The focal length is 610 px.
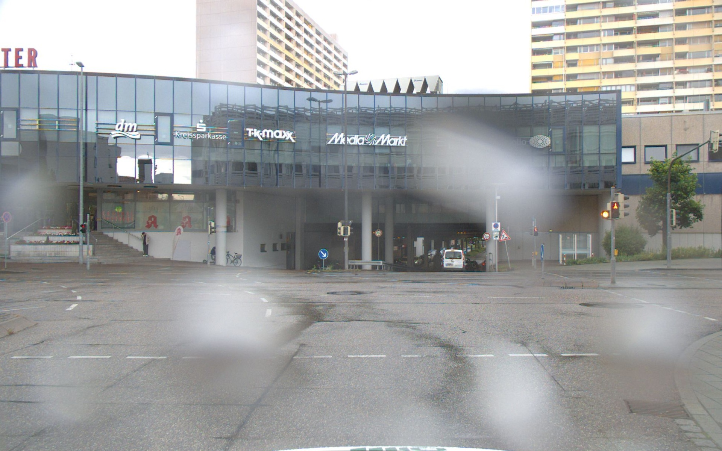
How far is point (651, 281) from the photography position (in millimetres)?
21309

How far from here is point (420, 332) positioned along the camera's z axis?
1001 centimetres

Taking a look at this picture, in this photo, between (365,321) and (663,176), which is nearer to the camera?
(365,321)

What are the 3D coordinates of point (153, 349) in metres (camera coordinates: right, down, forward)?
(-2.93, 1.67, 8.34)

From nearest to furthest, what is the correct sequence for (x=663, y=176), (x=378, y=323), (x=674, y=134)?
(x=378, y=323)
(x=663, y=176)
(x=674, y=134)

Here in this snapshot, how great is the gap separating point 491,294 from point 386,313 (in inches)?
209

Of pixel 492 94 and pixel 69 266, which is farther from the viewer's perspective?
pixel 492 94

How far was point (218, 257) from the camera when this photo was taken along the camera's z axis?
45.2 m

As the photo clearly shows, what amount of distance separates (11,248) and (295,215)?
79.8 ft

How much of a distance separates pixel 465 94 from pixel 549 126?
6723mm

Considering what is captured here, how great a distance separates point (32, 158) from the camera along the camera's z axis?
36.8m

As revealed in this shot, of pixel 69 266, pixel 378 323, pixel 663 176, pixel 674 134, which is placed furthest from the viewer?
pixel 674 134

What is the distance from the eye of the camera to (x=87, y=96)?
132 ft

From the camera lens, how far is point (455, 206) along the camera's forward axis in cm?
5520

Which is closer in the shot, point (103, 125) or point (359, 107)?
point (103, 125)

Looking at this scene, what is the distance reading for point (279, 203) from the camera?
5457cm

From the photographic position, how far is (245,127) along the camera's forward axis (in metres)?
42.9

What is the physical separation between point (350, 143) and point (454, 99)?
341 inches

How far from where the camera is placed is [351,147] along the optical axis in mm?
45346

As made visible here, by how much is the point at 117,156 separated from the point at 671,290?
113ft

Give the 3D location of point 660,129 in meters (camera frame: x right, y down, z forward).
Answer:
(24.54, -7.39, 50.69)

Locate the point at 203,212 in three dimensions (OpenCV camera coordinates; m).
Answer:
(-13.74, -0.73, 51.13)

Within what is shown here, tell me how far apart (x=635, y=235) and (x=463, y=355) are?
1614 inches
